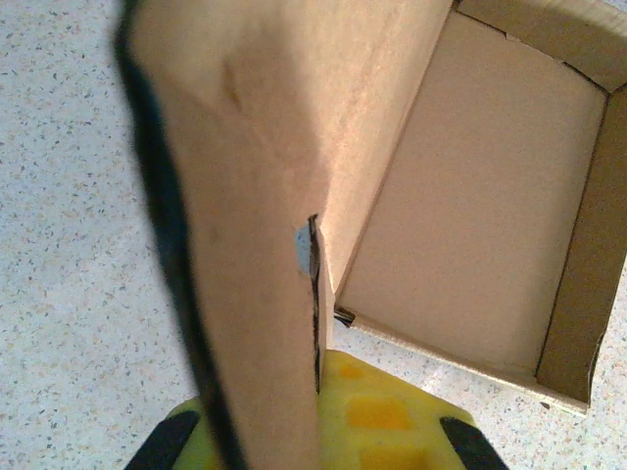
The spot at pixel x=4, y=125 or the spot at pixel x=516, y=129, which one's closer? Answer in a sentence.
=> Of the spot at pixel x=516, y=129 and the spot at pixel x=4, y=125, the shallower in depth is the spot at pixel x=4, y=125.
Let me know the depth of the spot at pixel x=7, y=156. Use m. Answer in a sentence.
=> The scene depth at the spot at pixel x=7, y=156 is 0.254 meters.
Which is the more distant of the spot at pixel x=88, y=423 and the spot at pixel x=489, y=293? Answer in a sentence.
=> Comparing the spot at pixel x=88, y=423 with the spot at pixel x=489, y=293, the object at greater depth is the spot at pixel x=489, y=293.
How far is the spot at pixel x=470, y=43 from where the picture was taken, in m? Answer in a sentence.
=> The spot at pixel x=470, y=43 lies at roughly 0.311 meters from the camera.
